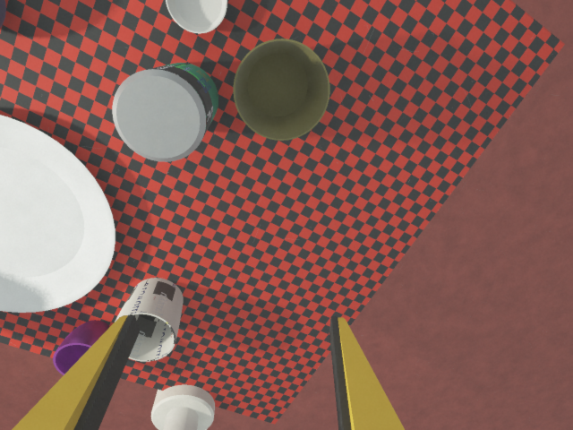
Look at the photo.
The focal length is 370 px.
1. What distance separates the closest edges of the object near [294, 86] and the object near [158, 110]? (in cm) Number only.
1.9
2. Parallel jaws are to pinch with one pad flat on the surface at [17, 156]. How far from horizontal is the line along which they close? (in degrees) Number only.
89
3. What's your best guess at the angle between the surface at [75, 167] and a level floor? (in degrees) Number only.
26
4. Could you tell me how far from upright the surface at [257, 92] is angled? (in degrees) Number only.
90
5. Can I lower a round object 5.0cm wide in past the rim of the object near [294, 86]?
yes
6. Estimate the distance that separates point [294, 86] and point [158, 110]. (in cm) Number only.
15.8
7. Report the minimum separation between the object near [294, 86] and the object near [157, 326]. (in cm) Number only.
22.4
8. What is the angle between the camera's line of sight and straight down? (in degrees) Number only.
25
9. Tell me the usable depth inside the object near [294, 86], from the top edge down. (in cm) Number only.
5.7
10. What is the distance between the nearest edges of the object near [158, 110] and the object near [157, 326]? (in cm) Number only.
18.6
